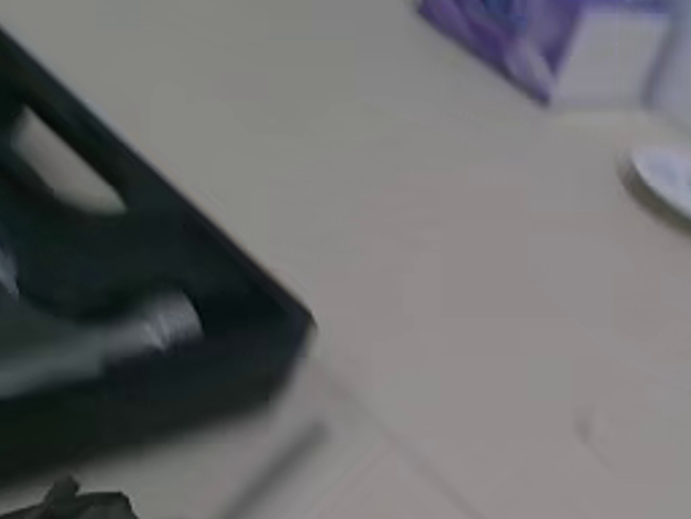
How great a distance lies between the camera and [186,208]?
0.34 m

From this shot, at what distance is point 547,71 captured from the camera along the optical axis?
0.60 meters

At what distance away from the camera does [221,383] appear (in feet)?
0.92

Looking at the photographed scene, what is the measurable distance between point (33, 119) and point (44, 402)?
0.15 metres

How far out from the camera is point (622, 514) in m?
0.31

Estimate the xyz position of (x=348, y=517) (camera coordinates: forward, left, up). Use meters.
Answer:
(0.279, 0.000, -0.069)

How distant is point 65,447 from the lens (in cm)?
25.7

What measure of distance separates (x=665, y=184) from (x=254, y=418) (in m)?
0.32

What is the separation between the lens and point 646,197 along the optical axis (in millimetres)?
545

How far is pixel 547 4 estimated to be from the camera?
59.8cm

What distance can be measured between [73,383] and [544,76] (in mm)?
407

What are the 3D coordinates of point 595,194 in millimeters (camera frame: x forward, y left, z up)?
(529, -124, 31)

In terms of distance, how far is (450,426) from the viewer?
32.6 centimetres

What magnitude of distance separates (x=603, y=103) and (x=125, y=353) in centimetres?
43.4

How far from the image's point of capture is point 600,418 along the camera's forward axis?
0.35 m

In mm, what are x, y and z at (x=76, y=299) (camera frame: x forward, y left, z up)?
(289, 71, -12)

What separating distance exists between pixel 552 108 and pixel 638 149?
0.06 m
